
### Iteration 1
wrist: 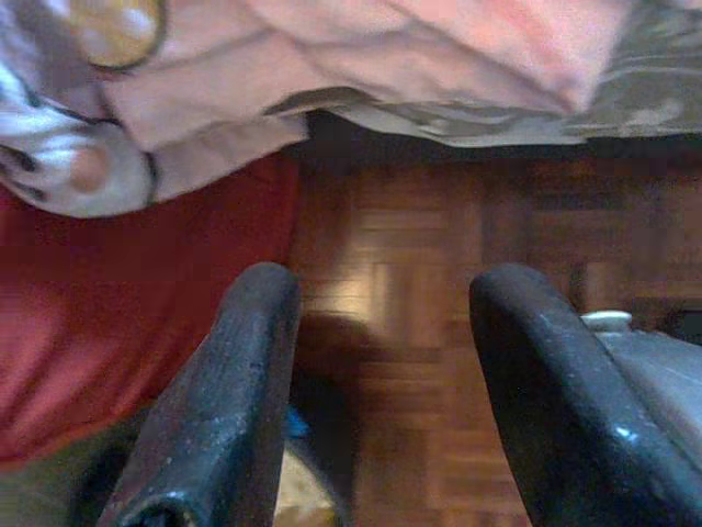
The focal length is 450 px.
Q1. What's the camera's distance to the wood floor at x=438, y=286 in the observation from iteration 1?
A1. Roughly 0.675 m.


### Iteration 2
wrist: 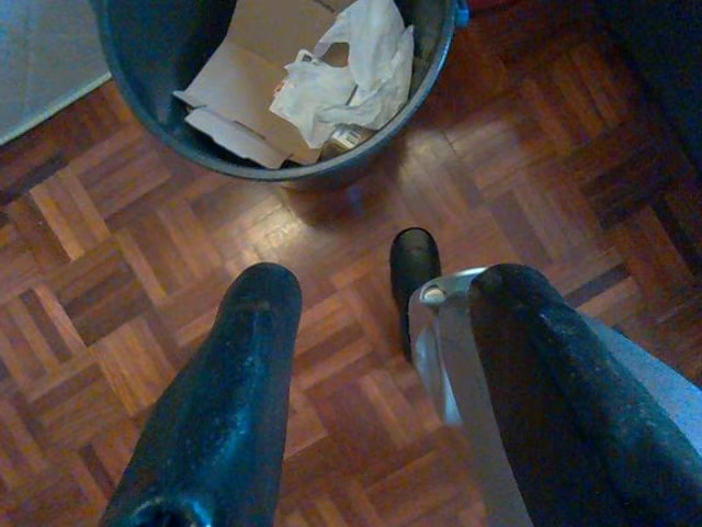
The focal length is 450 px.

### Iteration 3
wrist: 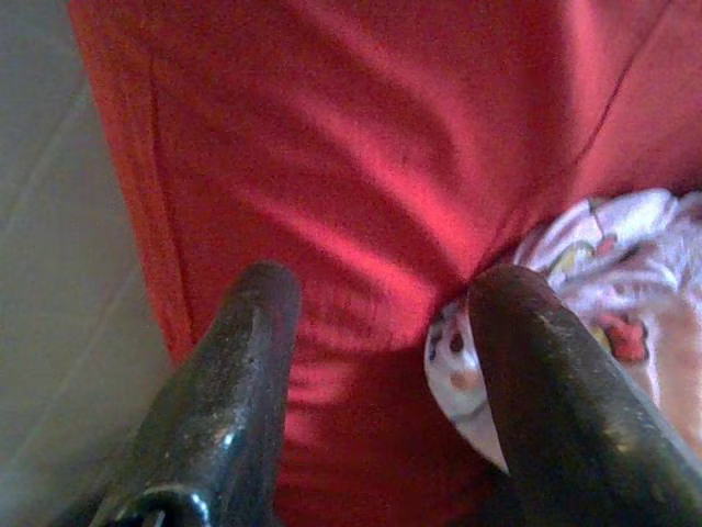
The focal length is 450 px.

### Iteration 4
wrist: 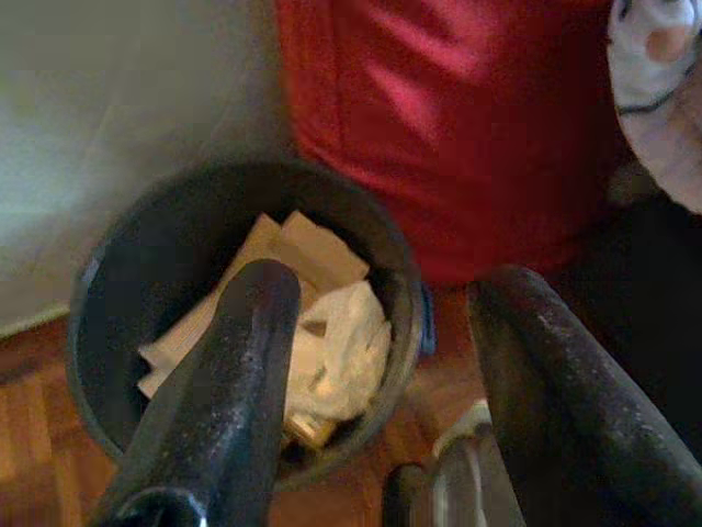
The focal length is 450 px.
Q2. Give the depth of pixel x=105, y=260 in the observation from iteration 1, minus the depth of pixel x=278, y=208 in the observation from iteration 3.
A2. 0.127 m.

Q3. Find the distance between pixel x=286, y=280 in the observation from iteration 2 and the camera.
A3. Roughly 0.094 m.

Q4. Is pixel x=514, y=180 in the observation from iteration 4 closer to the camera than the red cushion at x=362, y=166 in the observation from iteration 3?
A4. No.

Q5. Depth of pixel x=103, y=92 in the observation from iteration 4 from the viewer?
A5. Roughly 0.384 m.

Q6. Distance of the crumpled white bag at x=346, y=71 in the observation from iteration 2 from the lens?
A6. Roughly 0.484 m.

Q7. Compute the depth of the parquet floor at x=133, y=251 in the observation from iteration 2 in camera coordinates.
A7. Roughly 0.656 m.

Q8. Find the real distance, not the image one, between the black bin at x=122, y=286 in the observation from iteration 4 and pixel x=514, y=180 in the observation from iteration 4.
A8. Roughly 0.385 m.

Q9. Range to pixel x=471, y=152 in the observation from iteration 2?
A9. Roughly 0.632 m.

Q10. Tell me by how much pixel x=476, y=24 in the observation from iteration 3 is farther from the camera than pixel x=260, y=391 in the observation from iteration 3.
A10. Roughly 0.117 m.

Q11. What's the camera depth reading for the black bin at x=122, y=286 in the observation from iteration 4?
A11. Roughly 0.412 m.

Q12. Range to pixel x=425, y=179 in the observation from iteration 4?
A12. Roughly 0.414 m.

